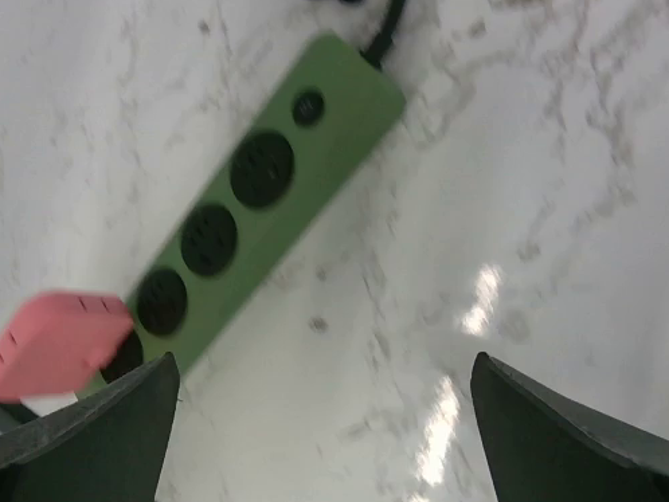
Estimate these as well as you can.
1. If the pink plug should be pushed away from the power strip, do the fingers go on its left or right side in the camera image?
right
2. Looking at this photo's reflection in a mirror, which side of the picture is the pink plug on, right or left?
right
